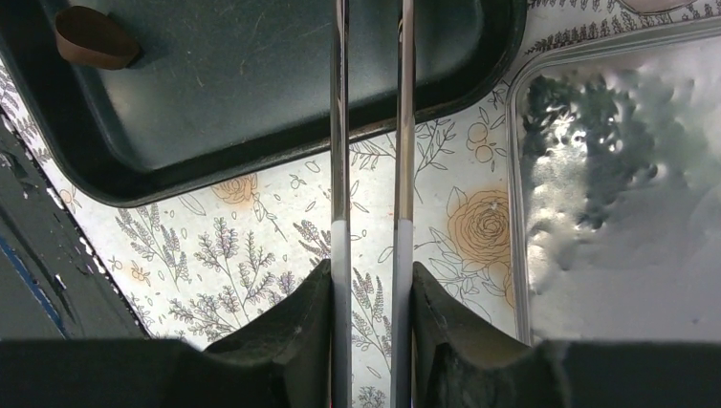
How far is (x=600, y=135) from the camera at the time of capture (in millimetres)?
181

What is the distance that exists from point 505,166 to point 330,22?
0.350 feet

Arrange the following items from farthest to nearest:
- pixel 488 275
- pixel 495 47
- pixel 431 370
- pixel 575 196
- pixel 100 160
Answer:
pixel 100 160 → pixel 488 275 → pixel 575 196 → pixel 495 47 → pixel 431 370

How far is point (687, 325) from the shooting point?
197 millimetres

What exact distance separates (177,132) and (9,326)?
0.21 meters

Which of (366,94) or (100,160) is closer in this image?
(366,94)

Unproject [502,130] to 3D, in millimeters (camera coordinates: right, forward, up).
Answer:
(67, 192, 34)

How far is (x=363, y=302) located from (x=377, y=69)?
126mm

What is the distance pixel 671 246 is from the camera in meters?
0.19

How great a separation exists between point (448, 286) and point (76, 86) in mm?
230

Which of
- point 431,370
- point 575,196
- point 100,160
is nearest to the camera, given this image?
point 431,370

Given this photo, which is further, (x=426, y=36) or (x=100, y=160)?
(x=100, y=160)

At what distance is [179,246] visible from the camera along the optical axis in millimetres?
254

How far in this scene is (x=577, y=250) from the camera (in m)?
0.20

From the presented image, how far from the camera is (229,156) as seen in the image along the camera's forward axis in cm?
21.6

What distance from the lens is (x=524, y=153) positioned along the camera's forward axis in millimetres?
191

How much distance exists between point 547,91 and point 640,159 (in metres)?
0.05

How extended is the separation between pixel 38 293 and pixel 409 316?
0.964ft

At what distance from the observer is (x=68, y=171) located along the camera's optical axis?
22.3cm

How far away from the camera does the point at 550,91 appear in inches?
7.14

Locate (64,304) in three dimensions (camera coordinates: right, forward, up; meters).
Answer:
(-0.205, 0.288, -0.070)

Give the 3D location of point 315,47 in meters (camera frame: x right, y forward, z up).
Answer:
(-0.021, 0.200, 0.075)

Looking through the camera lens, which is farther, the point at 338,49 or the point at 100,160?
the point at 100,160
